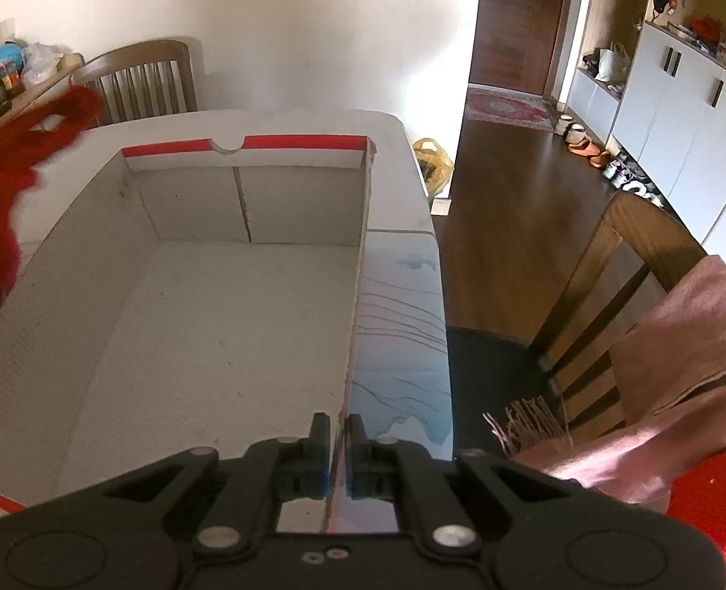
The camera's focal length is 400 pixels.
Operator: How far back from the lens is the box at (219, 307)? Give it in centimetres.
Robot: Depth: 29.9cm.
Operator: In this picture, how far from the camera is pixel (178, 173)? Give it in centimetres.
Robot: 29.1cm.
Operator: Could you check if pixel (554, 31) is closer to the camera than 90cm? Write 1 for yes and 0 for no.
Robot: 0
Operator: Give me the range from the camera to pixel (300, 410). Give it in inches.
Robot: Looks like 9.7in.
